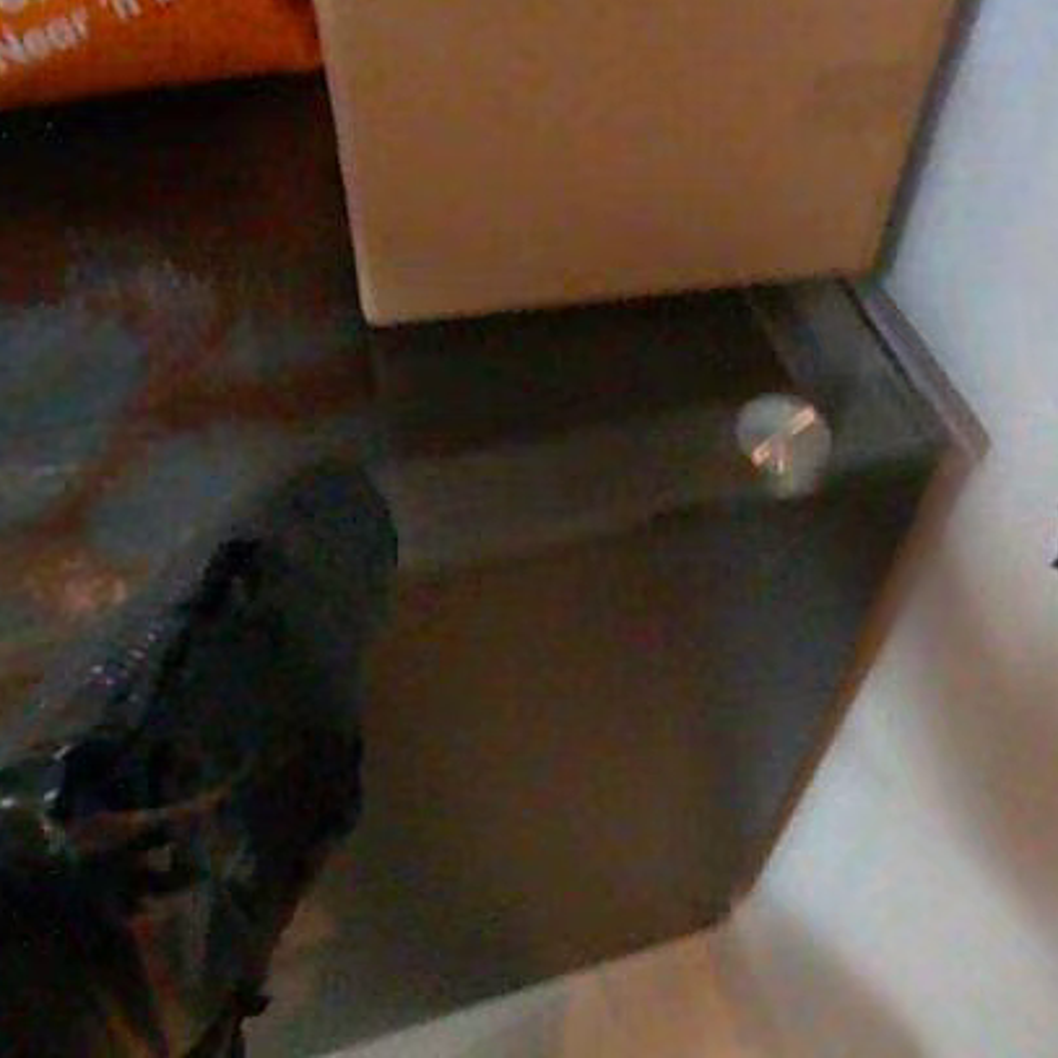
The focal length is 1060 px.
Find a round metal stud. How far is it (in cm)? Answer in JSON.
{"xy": [781, 438], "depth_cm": 31.4}
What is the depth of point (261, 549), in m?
0.078
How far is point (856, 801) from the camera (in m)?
0.481
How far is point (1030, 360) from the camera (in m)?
0.302
